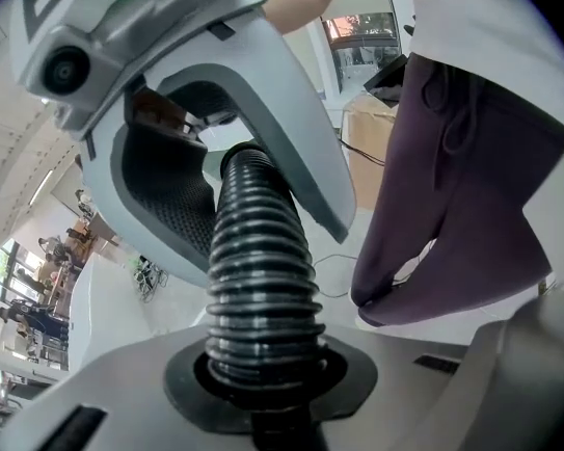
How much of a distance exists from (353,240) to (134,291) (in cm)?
230.1

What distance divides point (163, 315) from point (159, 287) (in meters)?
0.33

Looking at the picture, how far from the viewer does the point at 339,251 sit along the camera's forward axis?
1.00m

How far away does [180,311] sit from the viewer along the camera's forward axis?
1017 millimetres

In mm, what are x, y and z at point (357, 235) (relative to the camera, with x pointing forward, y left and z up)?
(1034, -518, -61)

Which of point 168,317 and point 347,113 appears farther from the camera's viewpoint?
point 168,317

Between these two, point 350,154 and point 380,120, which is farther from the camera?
point 350,154

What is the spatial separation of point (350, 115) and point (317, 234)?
2.521ft

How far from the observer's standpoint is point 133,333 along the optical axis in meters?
0.76

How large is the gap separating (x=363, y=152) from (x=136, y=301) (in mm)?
2380

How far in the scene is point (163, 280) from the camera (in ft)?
4.14

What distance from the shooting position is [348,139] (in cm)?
84.5

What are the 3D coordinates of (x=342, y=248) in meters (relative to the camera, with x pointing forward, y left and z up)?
(1.005, -0.397, -0.149)

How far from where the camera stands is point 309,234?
113.9cm

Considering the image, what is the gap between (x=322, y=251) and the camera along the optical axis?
3.371 feet

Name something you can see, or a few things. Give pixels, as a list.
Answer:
- hose [258, 282]

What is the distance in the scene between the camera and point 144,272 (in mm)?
1204
